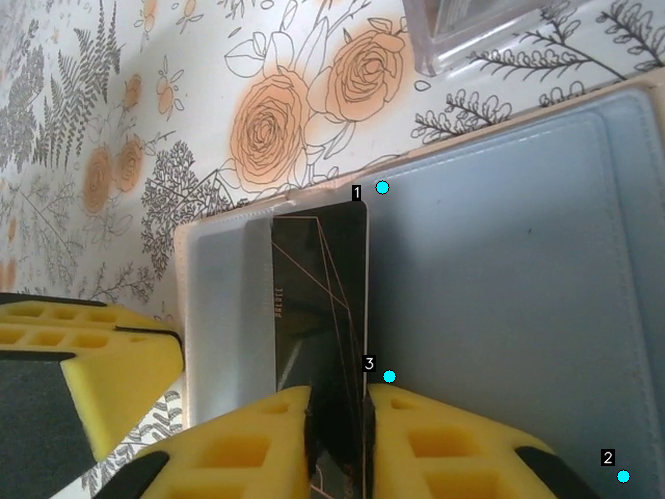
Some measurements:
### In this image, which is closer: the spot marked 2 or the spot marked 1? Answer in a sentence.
Of the spot marked 2 and the spot marked 1, the shallower in depth is the spot marked 2.

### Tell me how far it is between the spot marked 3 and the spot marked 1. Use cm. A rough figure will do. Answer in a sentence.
The vector from the spot marked 3 to the spot marked 1 has a length of 5 cm.

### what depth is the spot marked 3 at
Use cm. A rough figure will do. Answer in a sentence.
The distance from the camera to the spot marked 3 comes out to 10 cm.

